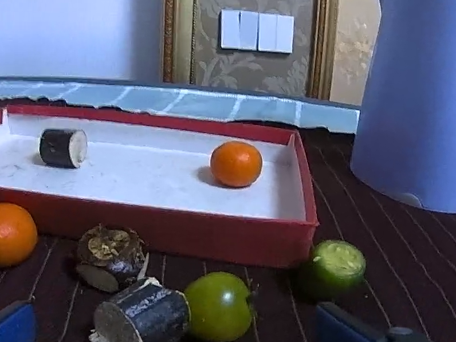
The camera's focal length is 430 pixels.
Would a gripper starting at the left edge of the image have less or more risk of hitting the dark cylindrical chunk than one at the right edge?
A: more B: less
A
Would it be incorrect to say the brown shrivelled fruit at pixel (x=110, y=254) sits farther from the lens than the dark cylindrical chunk?
A: yes B: no
A
In a per-half count of items, which half's total, left or right, does the brown shrivelled fruit at pixel (x=110, y=254) not add to?
A: left B: right
B
The arm must reach the blue kettle, starting from the cut lime; which direction across the image is that, right or left?
A: left B: right
B
Seen from the reverse side of a transparent slide of this photo, which side of the dark cylindrical chunk is the cut lime on: right or left?
A: right B: left
B
Which of the blue kettle or the cut lime leaves more empty space between itself and the top of the image?
A: the blue kettle B: the cut lime
B
